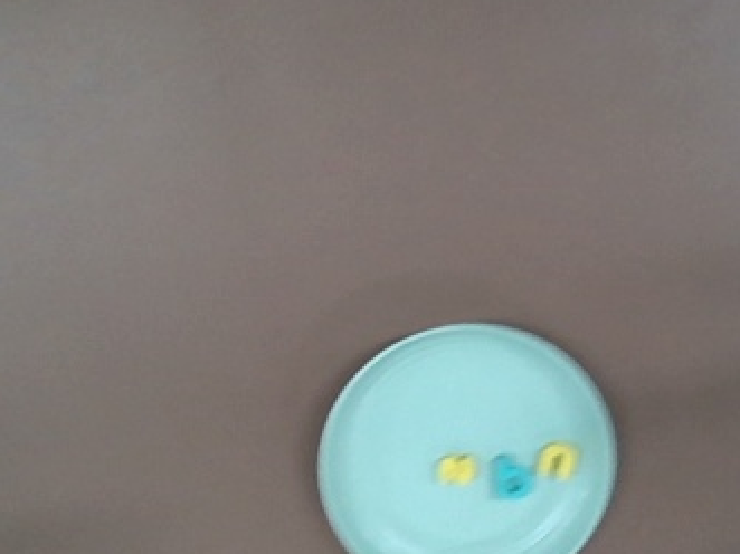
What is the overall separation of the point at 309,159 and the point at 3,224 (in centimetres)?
20.5

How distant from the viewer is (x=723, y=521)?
0.597 metres

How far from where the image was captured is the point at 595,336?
1.914ft

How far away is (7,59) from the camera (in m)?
0.572

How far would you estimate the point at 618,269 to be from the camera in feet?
1.893

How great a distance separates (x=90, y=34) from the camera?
568 mm

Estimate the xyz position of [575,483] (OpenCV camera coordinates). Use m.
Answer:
(0.143, 0.144, 0.584)

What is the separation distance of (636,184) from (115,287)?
35.2 centimetres

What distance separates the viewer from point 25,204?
0.584 metres

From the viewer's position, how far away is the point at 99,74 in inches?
22.50

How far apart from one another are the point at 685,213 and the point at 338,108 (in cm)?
23.9

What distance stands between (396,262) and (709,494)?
0.920ft

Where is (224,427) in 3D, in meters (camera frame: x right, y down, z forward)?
(-0.100, 0.105, 0.600)

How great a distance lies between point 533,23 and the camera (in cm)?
55.9

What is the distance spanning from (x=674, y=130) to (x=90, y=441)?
1.466 ft

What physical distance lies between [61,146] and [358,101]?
193 mm

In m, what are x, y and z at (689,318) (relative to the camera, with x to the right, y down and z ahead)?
(0.220, 0.028, 0.580)

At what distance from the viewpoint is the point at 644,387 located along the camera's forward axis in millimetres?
586
